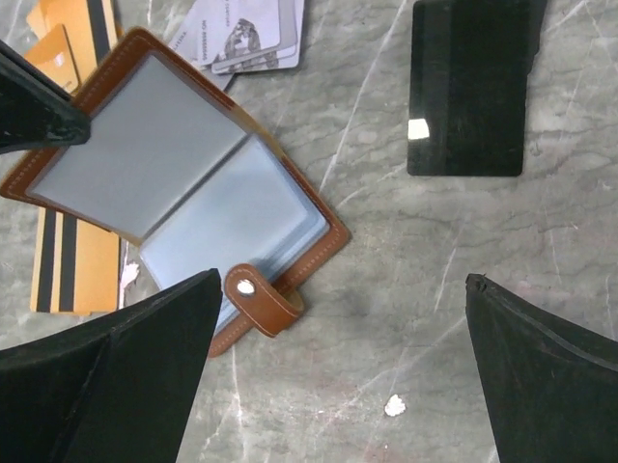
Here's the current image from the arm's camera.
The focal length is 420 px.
How far does the TCP still need to travel forward to reach the level of the card holder at [182, 178]?
=> Roughly 8.6 cm.
Determine if the card holder at [182, 178] is positioned left of the end effector.
=> Yep.
